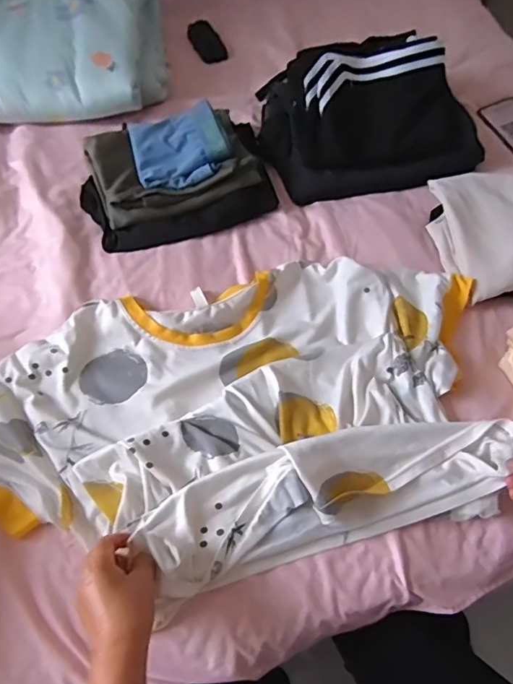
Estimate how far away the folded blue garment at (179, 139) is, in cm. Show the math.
Opposite edges: (135, 165), (227, 134)
Physical span ≈ 14.6 cm
Apparent span = sqrt((227 - 135)^2 + (165 - 134)^2) = 97 px
Focal length ≈ 510 px
Distance = focal length * physical span / apparent span = 510 * 14.6 / 97 = 76.8 cm
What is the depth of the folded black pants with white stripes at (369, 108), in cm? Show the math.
Opposite edges: (258, 143), (465, 108)
Physical span ≈ 33.7 cm
Apparent span = sqrt((465 - 258)^2 + (143 - 108)^2) = 210 px
Distance = focal length * physical span / apparent span = 510 * 33.7 / 210 = 81.8 cm
